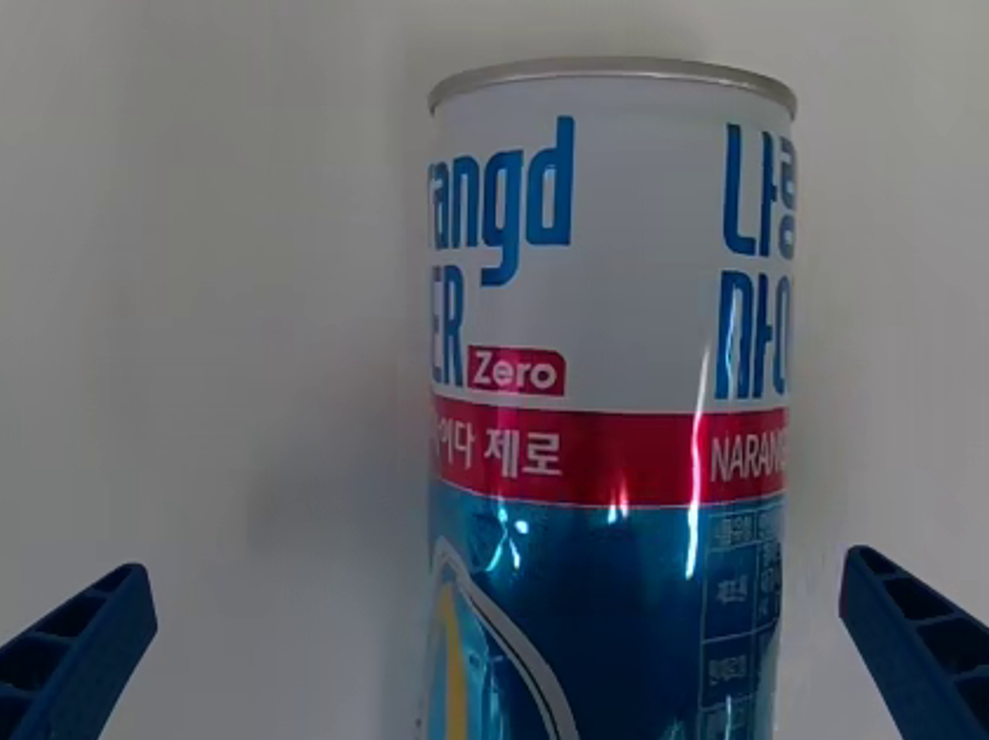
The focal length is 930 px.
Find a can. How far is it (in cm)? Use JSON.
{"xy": [604, 576], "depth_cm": 11.1}
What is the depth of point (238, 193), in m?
0.157
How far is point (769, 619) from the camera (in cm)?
12.1
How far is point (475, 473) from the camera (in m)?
0.116
